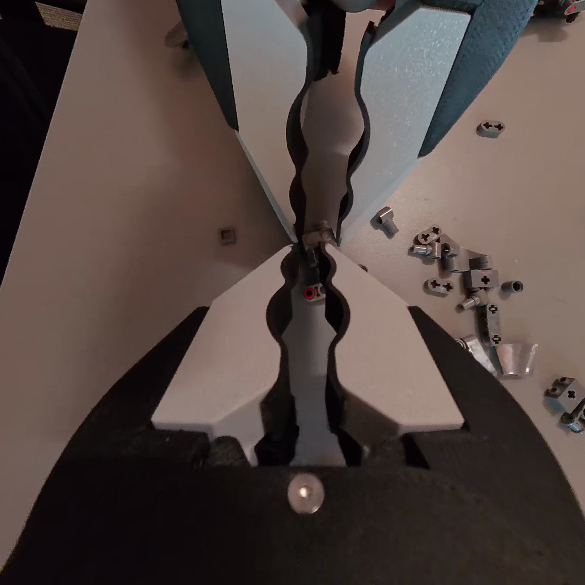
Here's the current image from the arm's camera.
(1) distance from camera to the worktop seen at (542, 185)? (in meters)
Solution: Approximately 0.181 m.
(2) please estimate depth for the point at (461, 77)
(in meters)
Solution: Around 0.083 m.
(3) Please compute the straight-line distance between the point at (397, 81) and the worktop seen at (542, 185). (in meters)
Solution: They're about 0.155 m apart.
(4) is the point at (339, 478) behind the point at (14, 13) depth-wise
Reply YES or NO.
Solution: NO
